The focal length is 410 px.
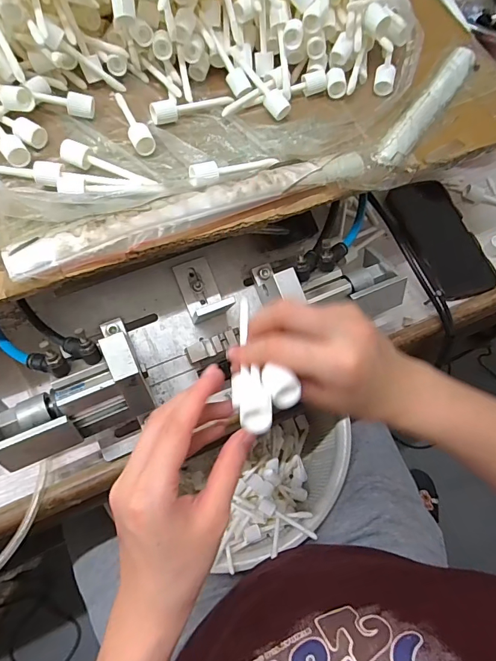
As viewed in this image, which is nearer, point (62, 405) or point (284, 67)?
point (62, 405)

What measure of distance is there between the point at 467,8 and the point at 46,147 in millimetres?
715

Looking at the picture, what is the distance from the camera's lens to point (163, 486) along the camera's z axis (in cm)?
22.3

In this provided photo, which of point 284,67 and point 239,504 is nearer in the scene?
point 284,67

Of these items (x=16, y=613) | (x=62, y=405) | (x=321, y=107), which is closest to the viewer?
(x=62, y=405)

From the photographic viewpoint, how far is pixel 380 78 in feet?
1.314

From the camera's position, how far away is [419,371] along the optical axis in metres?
0.281

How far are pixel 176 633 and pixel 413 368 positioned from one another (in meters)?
0.216

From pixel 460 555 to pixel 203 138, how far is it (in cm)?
113.6

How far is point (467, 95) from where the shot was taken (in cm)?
41.3

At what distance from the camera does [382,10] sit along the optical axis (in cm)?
37.0

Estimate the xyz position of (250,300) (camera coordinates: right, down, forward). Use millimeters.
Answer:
(3, -31, 426)

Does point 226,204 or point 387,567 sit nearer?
point 226,204

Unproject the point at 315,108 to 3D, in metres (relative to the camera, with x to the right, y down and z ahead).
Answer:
(0.066, -0.216, 0.401)

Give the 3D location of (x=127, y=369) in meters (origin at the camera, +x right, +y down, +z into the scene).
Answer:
(-0.096, 0.031, 0.329)

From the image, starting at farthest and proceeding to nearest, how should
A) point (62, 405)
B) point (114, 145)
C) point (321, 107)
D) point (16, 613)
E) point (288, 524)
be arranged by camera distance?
point (16, 613), point (288, 524), point (321, 107), point (114, 145), point (62, 405)

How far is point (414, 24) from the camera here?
38.5cm

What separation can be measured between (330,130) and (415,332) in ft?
0.768

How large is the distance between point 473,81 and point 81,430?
19.88 inches

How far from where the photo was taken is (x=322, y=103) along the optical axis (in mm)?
403

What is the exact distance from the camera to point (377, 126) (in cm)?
39.4

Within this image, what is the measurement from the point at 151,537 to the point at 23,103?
35.3cm

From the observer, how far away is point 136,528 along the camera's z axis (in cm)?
22.0
